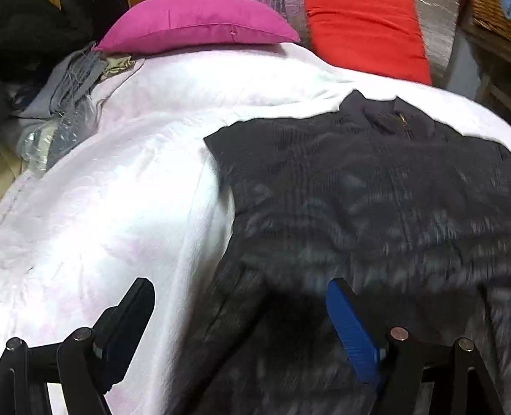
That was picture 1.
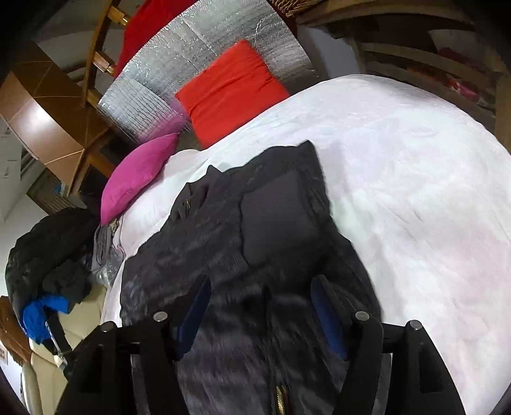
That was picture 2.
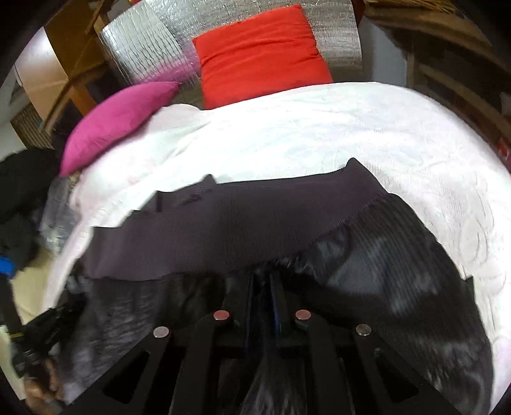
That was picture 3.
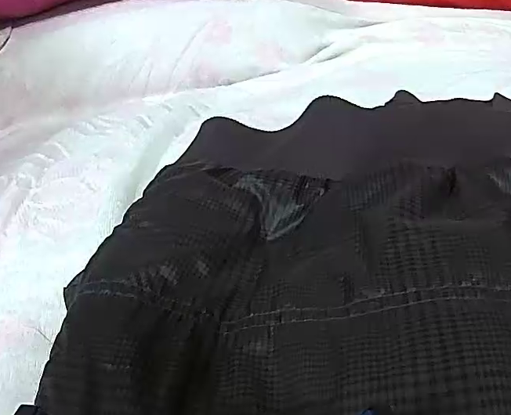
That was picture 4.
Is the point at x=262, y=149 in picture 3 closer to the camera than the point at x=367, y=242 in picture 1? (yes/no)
No.

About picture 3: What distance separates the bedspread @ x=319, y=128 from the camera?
9.6 in.

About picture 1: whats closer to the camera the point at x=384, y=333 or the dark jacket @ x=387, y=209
The point at x=384, y=333.

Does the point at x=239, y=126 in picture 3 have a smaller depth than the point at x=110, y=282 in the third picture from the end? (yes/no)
Yes.

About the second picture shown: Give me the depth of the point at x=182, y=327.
2.7 in.

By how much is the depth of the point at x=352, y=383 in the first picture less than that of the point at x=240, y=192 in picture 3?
1.9 in.

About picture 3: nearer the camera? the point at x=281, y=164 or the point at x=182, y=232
The point at x=182, y=232.

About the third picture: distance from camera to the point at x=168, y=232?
6.4 in.

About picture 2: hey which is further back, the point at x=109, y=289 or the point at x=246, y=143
The point at x=109, y=289.

